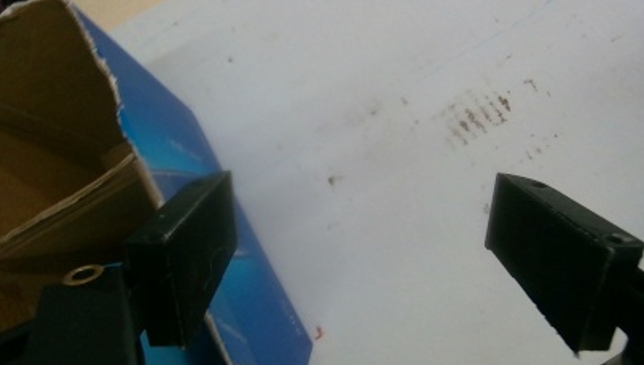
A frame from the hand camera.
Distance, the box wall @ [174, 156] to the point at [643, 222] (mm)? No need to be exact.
394 mm.

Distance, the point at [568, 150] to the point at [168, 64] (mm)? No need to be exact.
390 mm.

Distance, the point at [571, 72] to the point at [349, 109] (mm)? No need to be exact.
216 mm.

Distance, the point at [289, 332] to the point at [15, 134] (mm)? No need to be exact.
232 mm.

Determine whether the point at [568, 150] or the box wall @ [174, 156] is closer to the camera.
The box wall @ [174, 156].

